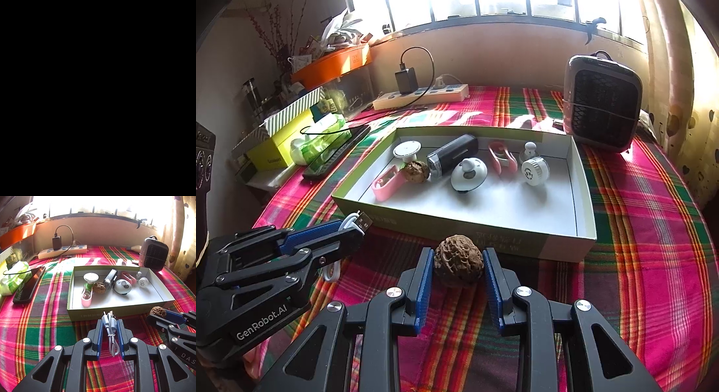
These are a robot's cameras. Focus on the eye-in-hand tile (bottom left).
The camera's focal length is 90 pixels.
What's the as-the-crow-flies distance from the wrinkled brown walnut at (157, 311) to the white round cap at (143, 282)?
0.125 m.
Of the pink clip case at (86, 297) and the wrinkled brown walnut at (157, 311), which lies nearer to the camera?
The wrinkled brown walnut.
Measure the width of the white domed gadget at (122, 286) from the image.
0.043 m.
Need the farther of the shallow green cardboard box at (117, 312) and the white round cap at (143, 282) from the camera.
The white round cap.
